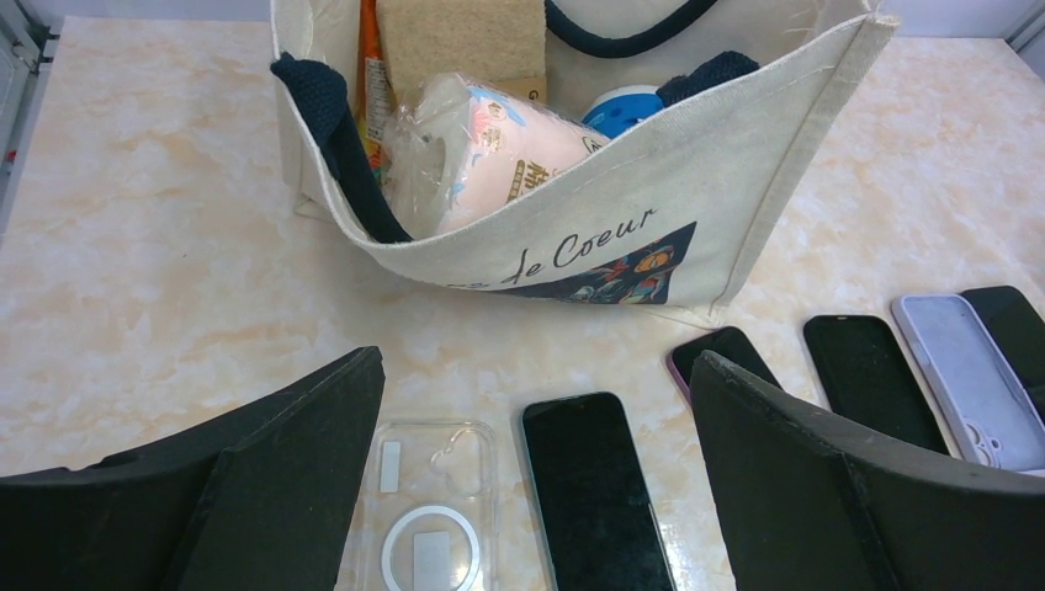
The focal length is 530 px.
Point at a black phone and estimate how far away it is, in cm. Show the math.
Location: (608, 557)
Endpoints: (539, 510), (646, 487)
Apparent span = √((646 - 539)² + (510 - 487)²) = 109 px
True span ≈ 7.0 cm
Depth = focal length · true span / apparent span = 530 · 7.0 / 109 = 34.0 cm
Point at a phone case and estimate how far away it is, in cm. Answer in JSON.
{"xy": [977, 390], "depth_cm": 42.2}
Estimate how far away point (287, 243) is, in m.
0.39
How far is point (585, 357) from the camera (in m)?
0.38
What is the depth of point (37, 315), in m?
0.33
